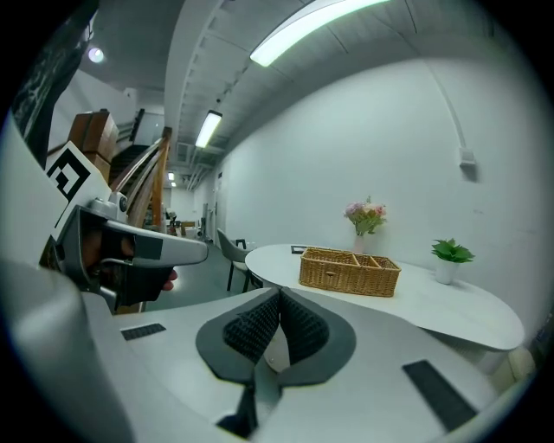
depth from camera for the box at (349, 271)
No need to be exact.
Answer:
0.3 m
How far are the can at (432, 296) and point (344, 117) from each other? No need to be exact.
Answer:
I'd need a view that shows the can, and this one doesn't.
